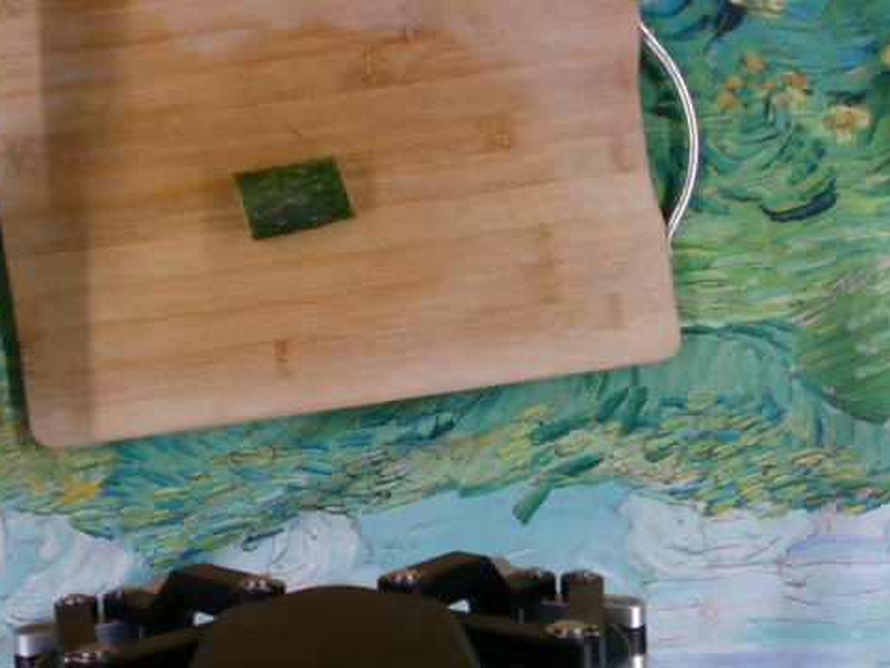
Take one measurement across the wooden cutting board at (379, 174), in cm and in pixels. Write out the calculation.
Real span ≈ 33.2 cm
Opposite edges: (0, 226), (643, 138)
Apparent span = sqrt((643 - 0)^2 + (226 - 138)^2) = 649 px
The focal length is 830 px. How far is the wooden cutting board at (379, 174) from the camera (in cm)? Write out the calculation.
Distance from the camera = focal length * real span / apparent span = 830 * 33.2 / 649 = 42.5 cm
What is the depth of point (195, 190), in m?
0.427
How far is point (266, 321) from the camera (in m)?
0.430
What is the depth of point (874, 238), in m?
0.451
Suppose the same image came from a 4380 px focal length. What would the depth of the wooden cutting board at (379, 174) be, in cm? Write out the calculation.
Distance from the camera = focal length * real span / apparent span = 4380 * 33.2 / 649 = 224.1 cm
